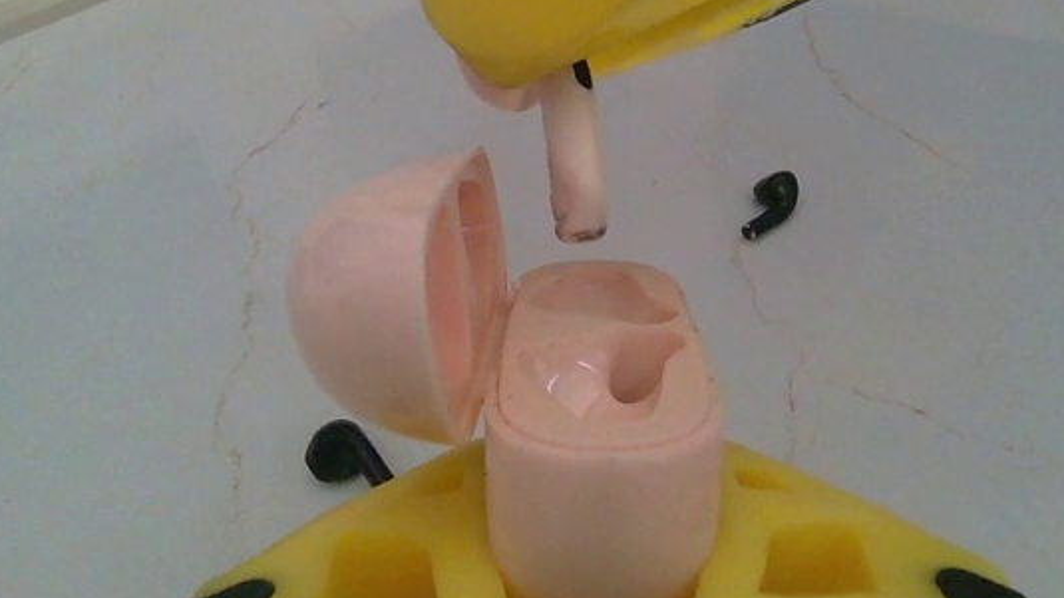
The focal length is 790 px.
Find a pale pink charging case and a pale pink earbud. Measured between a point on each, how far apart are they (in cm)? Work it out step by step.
Pale pink charging case: at (595, 412), depth ≈ 6.8 cm
Pale pink earbud: at (575, 169), depth ≈ 8.4 cm
Difference in the image plane ≈ 2.2 cm
Depth difference = 8.4 - 6.8 = 1.6 cm
Straight-line distance = sqrt(difference in the image plane^2 + depth difference^2) = sqrt(2.2^2 + 1.6^2) = 2.7 cm
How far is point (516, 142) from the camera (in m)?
0.330
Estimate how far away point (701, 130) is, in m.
0.330
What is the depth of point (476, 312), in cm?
7.8
